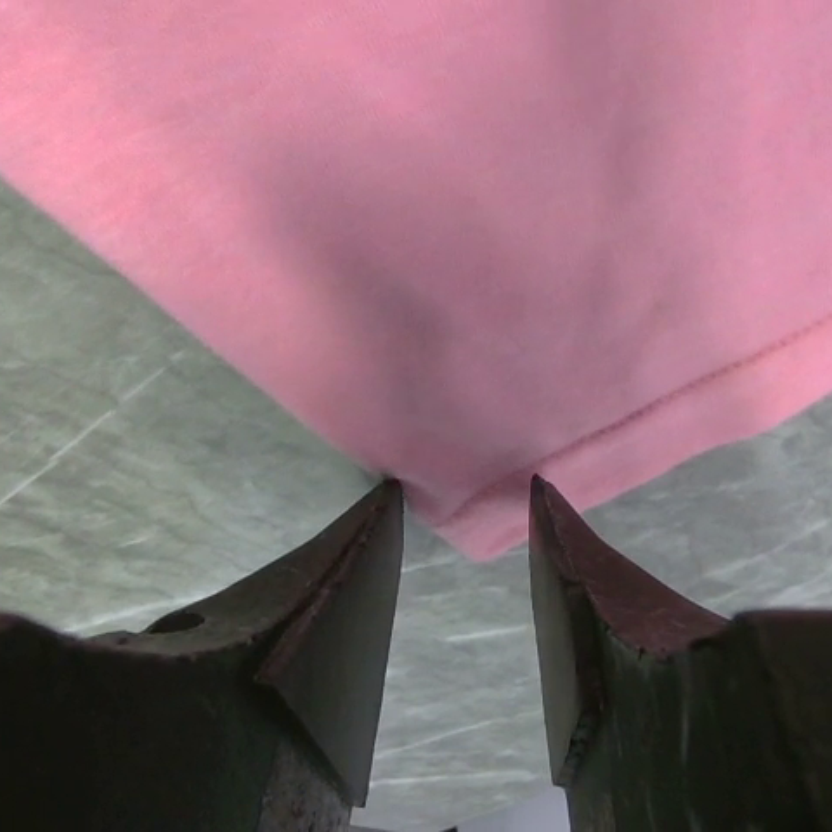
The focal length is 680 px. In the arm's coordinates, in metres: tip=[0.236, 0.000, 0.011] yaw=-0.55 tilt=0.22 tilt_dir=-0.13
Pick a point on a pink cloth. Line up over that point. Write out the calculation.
Pink cloth: at (574, 241)
Going straight down, the gripper lands at: (459, 487)
Error right in the image ≈ 0.021 m
Error up in the image ≈ 0.059 m
Image right, in the arm's axes = (cos(yaw), sin(yaw)) = (cos(-0.55), sin(-0.55)) = (0.853, -0.523)
Image up, in the arm's axes = (-sin(yaw), cos(yaw)) = (0.523, 0.853)
Move = error right × image right + error up × image up = 0.021 × (0.853, -0.523) + 0.059 × (0.523, 0.853) = (0.049, 0.039) m
Target = tip + move = (0.236, 0.000) + (0.049, 0.039) = (0.285, 0.039) m
Length of the move = √(0.049² + 0.039²) = 0.063 m
Lined up before the move (within 0.02 m)? 0.063 ≥ 0.02, so no
